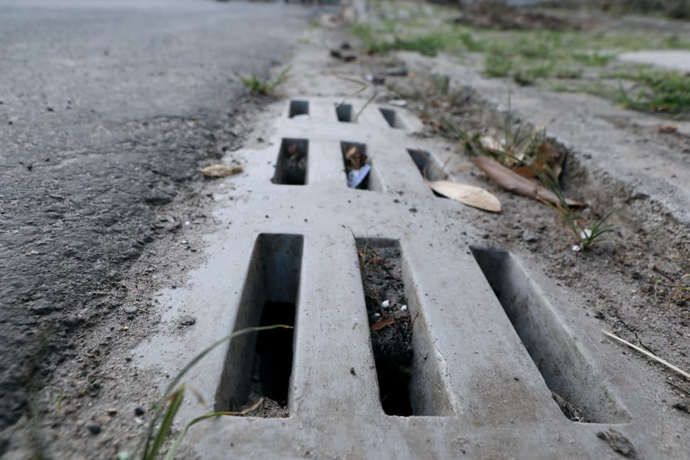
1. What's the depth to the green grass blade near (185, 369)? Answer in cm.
The camera is 36.9cm from the green grass blade near (185, 369).
